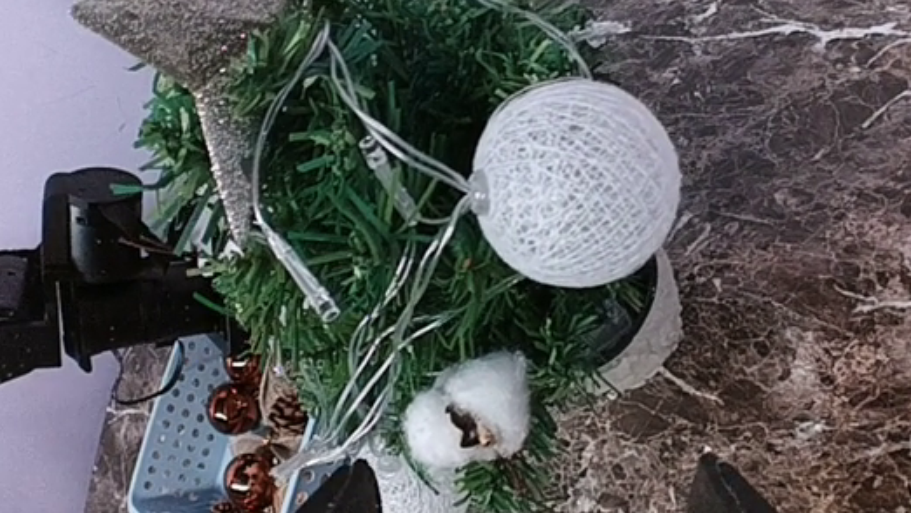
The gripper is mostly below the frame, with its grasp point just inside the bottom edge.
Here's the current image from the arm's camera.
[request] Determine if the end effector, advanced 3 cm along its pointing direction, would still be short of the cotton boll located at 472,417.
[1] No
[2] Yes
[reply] 2
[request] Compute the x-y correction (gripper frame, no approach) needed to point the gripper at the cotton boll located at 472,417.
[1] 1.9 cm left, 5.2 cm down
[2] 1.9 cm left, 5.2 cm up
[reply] 1
